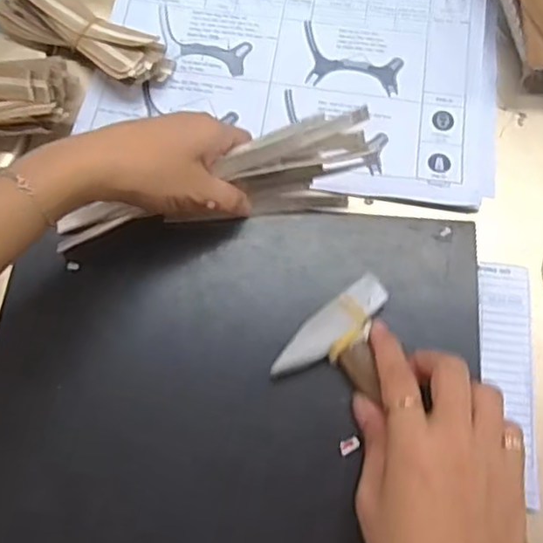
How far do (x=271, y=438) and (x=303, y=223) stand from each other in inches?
5.26

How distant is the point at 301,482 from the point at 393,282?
13.0 centimetres

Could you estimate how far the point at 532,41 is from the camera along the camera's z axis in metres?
0.44

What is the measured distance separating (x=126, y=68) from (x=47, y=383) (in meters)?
0.22

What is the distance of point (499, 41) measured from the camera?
1.585ft

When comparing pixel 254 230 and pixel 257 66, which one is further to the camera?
pixel 257 66

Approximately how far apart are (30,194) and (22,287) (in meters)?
0.12

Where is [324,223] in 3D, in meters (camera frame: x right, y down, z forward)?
(0.035, -0.033, 0.439)

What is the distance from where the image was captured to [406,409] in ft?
1.19

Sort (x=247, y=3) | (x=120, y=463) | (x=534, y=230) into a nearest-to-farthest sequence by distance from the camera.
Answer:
(x=120, y=463), (x=534, y=230), (x=247, y=3)

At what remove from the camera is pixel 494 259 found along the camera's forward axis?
17.87 inches

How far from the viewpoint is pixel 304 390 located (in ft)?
1.38

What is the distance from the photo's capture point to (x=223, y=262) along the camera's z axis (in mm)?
436

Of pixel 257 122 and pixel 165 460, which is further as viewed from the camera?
pixel 257 122

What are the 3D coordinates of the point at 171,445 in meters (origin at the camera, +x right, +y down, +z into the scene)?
(-0.059, 0.099, 0.415)

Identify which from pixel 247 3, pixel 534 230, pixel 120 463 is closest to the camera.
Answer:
pixel 120 463

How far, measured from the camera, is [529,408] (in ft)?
1.40

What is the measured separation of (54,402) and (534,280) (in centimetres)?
31.6

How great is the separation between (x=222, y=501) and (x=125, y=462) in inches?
2.39

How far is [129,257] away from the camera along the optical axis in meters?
0.44

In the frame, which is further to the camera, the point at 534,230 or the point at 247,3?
the point at 247,3

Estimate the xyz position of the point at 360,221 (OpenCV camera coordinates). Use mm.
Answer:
(59, -35, 438)

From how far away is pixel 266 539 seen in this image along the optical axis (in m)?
0.41
